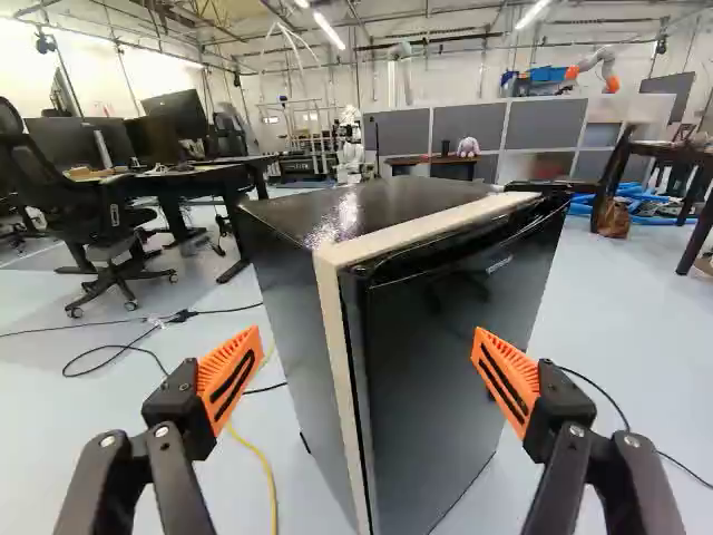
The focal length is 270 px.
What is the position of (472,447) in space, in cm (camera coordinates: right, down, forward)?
(24.7, 39.6, 61.7)

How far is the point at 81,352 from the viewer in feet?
4.407

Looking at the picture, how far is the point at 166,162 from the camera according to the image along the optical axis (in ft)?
5.820

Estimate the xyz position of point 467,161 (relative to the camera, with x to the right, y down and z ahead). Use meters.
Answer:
(1.090, -1.276, 2.891)

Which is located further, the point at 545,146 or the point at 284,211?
the point at 545,146

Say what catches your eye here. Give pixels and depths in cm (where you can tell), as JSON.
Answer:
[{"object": "pale strip", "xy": [338, 357], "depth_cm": 32.6}, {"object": "side wall", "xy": [293, 334]}]

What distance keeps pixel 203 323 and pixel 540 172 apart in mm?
3895

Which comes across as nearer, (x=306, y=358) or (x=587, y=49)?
(x=306, y=358)

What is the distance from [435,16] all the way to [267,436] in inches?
356.10

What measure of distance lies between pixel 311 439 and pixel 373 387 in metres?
0.566

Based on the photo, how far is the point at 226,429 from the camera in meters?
0.924

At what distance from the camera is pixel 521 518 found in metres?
0.674

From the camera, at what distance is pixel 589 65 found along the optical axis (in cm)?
288.5

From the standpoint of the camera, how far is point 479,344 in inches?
6.86

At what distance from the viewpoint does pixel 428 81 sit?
694.7 cm

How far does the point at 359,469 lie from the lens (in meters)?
0.419

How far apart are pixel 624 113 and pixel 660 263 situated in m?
2.073
